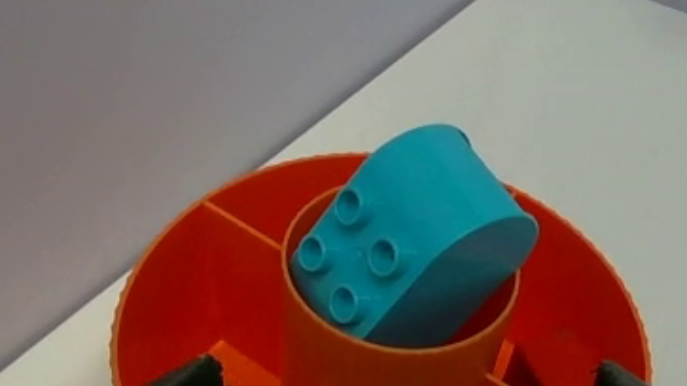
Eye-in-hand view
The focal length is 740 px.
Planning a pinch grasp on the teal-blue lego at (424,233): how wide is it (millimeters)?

about 51 mm

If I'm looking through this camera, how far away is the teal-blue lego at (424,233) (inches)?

about 6.4 in

